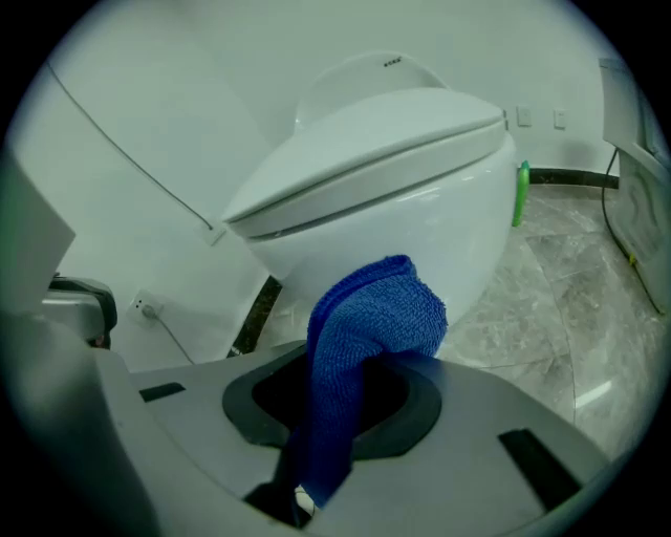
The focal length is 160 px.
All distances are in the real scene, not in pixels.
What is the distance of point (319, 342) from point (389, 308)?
0.041 m

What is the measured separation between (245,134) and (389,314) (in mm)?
996

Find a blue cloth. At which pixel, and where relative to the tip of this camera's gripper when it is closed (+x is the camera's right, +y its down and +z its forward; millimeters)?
(367, 314), offset (23, -29, -31)

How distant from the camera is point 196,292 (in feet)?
1.379

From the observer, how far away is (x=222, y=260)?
0.513m

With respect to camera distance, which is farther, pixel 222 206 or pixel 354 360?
pixel 222 206

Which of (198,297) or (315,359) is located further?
(198,297)

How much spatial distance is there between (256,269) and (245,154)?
560 mm

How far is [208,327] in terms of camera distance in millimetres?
433

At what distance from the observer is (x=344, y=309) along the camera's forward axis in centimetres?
8.0

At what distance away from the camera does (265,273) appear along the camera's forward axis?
67.2cm

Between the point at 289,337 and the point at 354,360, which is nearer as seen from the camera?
the point at 354,360

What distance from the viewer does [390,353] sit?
72 millimetres

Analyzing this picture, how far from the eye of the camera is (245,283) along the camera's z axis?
22.99 inches

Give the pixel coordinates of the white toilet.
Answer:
(388,157)

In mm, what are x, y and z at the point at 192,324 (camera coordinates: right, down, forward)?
(-463, 189, 391)

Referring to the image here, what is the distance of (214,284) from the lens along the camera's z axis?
476mm

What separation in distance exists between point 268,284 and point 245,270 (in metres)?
0.122

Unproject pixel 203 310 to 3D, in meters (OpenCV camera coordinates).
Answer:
(-0.443, 0.151, 0.432)
